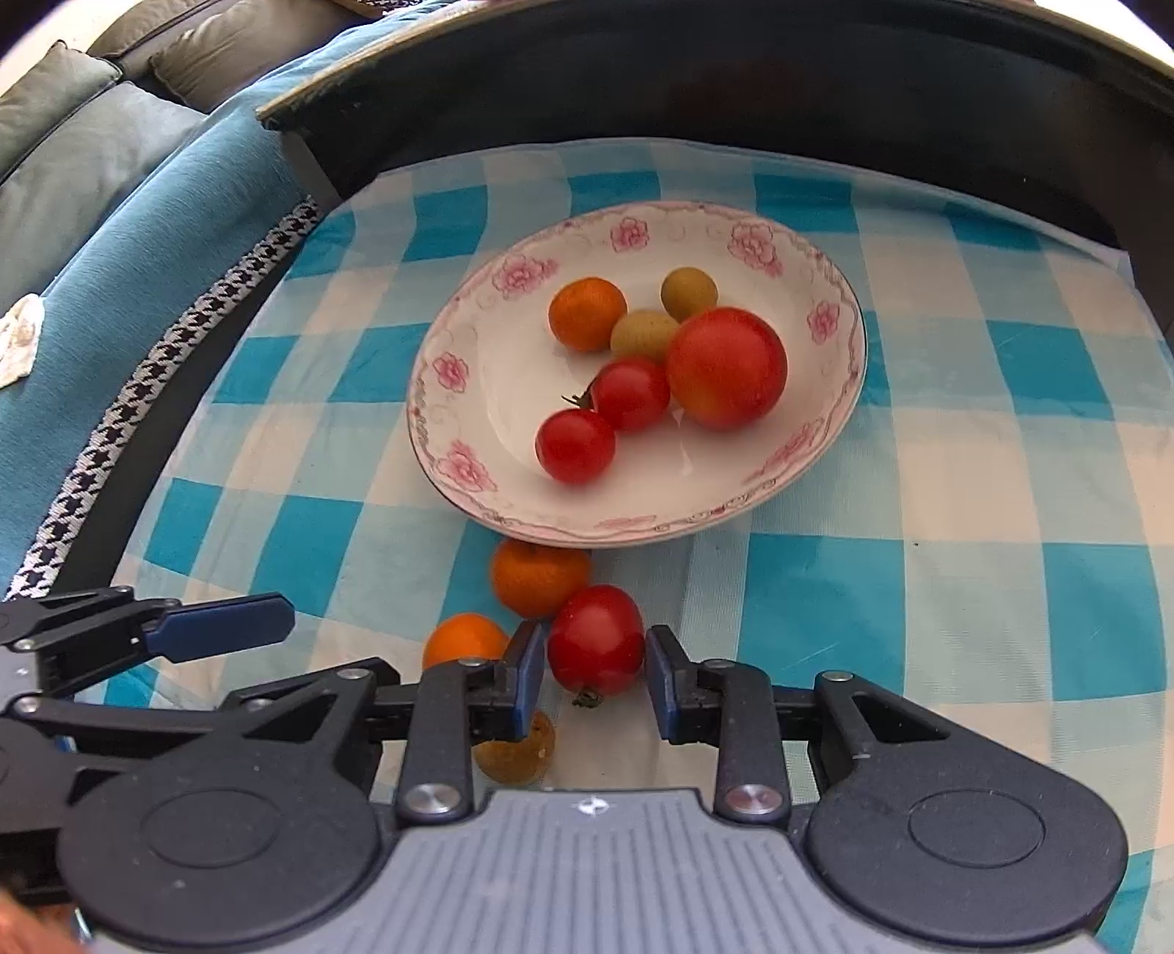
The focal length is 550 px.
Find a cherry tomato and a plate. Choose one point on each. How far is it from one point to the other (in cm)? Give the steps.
Cherry tomato: pixel (596, 630), depth: about 13.9 cm
Plate: pixel (491, 372), depth: about 24.3 cm
Difference across the image: about 10.6 cm
Depth difference = 24.3 - 13.9 = 10.4 cm
Distance = sqrt(difference across the image^2 + depth difference^2) = sqrt(10.6^2 + 10.4^2) = 14.8 cm
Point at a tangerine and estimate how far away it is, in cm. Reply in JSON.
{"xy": [585, 312], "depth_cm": 22.1}
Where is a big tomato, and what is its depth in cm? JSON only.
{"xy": [727, 359], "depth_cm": 17.4}
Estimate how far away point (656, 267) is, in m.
0.249
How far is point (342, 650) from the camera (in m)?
0.207
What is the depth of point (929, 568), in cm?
16.2
